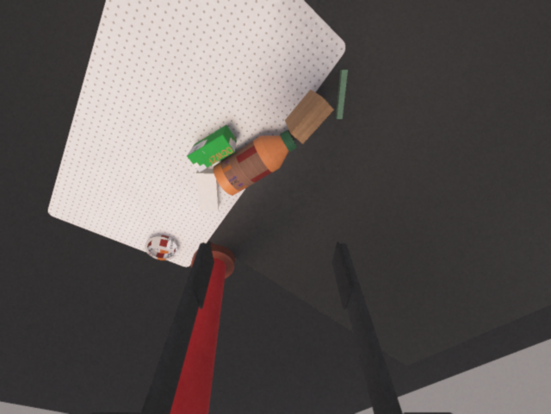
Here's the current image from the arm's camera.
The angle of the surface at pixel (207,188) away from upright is 90 degrees.
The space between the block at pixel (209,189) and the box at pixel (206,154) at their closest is 0.7 inches.
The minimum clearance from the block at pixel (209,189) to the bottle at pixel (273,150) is 0.3 inches.
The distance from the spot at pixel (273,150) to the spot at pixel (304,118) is 2.6 inches.
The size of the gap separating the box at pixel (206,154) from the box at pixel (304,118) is 3.2 inches.
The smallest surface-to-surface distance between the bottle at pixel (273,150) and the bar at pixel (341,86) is 2.9 inches.
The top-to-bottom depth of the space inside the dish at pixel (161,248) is 0.4 inches.
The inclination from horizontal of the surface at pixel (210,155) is 0 degrees.
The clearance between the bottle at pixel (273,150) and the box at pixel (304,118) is 0.2 inches.
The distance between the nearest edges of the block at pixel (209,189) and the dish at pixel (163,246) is 3.8 inches.
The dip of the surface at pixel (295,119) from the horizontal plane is 90 degrees.
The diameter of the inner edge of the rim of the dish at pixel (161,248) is 2.1 inches.
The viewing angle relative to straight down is 33 degrees.
